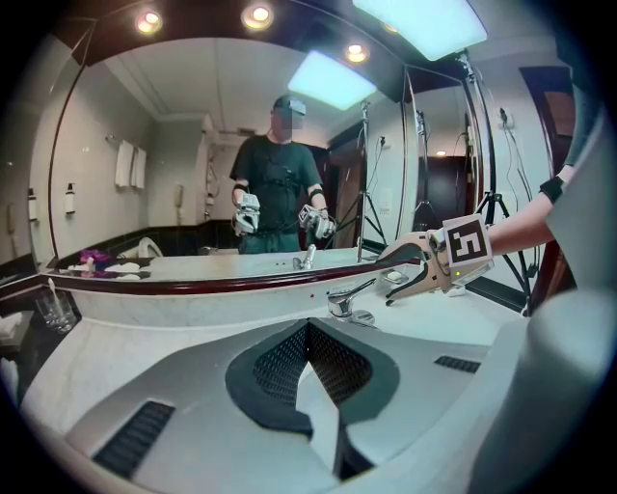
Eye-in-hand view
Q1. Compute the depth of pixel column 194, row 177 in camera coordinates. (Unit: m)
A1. 1.24 m

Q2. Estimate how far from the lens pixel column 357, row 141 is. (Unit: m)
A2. 1.39 m

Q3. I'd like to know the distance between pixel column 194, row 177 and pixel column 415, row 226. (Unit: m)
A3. 2.01 m

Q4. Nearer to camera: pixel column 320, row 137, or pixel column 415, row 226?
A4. Pixel column 415, row 226

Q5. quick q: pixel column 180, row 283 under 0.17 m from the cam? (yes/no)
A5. No

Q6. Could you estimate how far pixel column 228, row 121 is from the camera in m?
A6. 1.33 m

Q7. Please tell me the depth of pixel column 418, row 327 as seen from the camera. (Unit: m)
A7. 0.33 m

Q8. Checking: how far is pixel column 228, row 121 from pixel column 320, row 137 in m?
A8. 1.18 m

